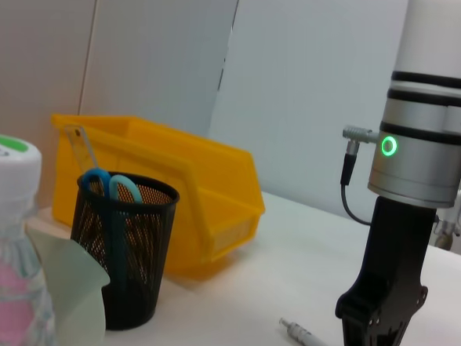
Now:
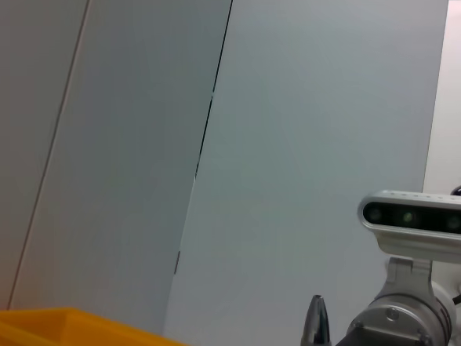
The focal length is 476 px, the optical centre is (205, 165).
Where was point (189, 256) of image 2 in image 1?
[232, 74]
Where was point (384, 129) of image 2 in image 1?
out of view
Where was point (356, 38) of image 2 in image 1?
out of view
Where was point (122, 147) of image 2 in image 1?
out of view
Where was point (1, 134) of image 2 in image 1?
out of view
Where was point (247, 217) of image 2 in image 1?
[292, 35]
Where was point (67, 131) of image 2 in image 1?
out of view
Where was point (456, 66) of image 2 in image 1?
out of view
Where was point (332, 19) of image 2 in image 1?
out of view
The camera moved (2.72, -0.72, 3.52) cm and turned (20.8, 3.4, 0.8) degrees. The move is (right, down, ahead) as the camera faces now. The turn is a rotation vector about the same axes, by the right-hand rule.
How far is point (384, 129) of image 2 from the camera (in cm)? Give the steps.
Match in image 1: out of view, so can't triangulate
Depth by eye: about 82.5 cm
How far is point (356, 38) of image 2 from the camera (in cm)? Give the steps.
Match in image 1: out of view, so can't triangulate
Depth by eye: about 88.2 cm
